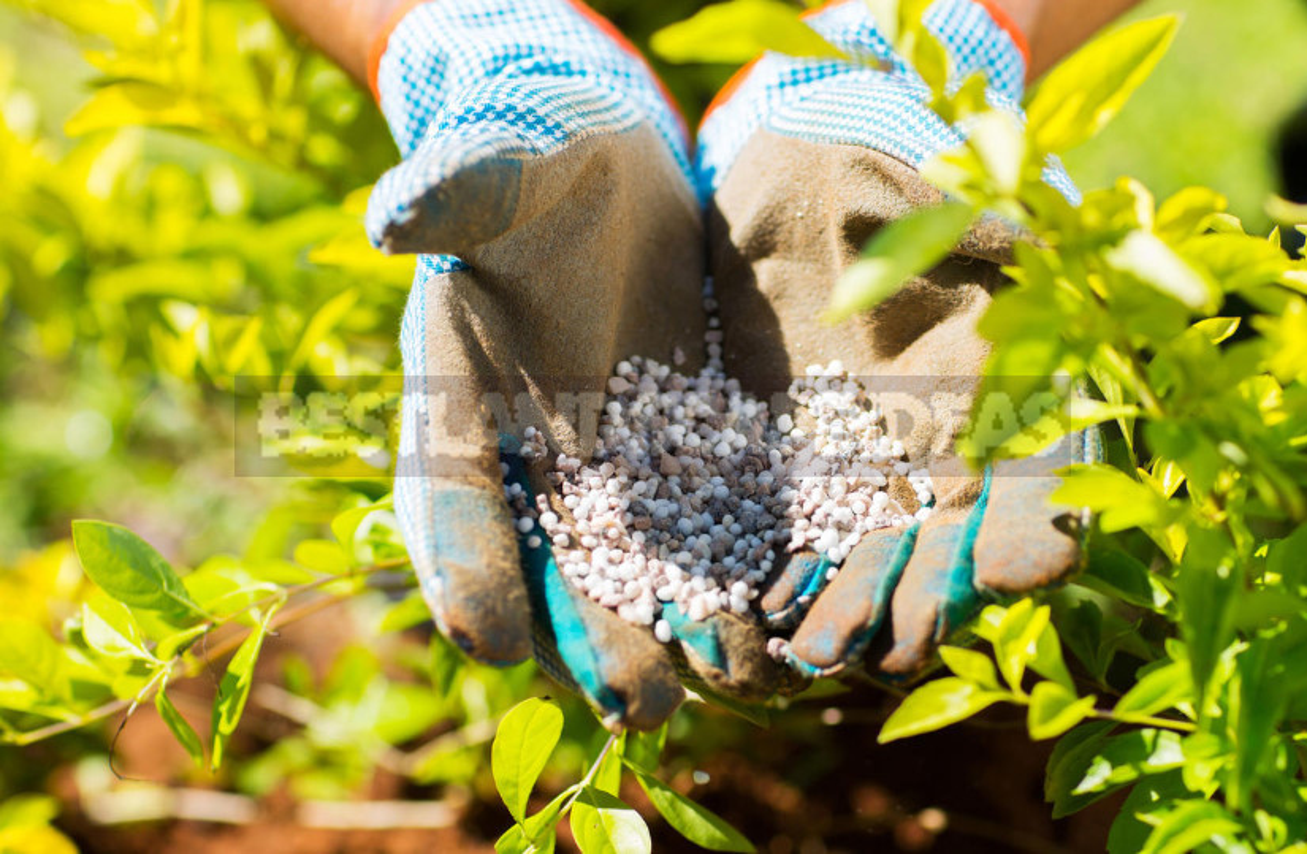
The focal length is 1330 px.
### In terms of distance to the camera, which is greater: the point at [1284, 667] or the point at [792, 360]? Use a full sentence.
Given the point at [1284, 667] and the point at [792, 360], the farther one from the lens is the point at [792, 360].

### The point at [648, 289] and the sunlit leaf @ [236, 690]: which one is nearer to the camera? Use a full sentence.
Between the point at [648, 289] and the sunlit leaf @ [236, 690], the lens is nearest to the sunlit leaf @ [236, 690].

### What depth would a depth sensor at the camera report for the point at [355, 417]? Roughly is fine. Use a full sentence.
Seen from the camera, the point at [355, 417] lies at a depth of 443 mm.

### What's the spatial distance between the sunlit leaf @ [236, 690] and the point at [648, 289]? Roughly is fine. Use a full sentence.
The direct distance between the sunlit leaf @ [236, 690] and the point at [648, 289] works out to 184 mm.

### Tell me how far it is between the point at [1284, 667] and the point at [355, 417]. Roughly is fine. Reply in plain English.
Straight-line distance, the point at [1284, 667] to the point at [355, 417]: 287 mm.

